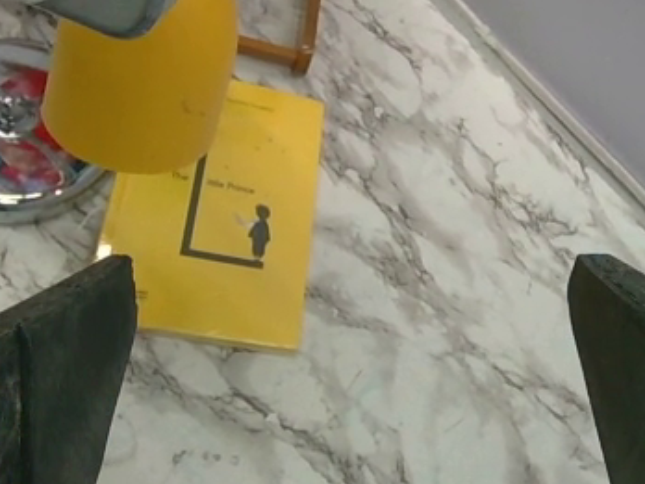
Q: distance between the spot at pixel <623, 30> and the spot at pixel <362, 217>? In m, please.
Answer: Estimated: 0.297 meters.
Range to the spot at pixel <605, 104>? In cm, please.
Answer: The spot at pixel <605, 104> sits about 68.9 centimeters away.
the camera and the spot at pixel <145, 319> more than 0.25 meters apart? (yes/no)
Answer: Yes
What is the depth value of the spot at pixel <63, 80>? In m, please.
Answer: I'd estimate 0.332 meters.
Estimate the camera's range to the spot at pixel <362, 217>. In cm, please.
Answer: It's about 60.0 centimeters away.
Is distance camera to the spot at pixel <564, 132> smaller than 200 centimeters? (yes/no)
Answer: Yes
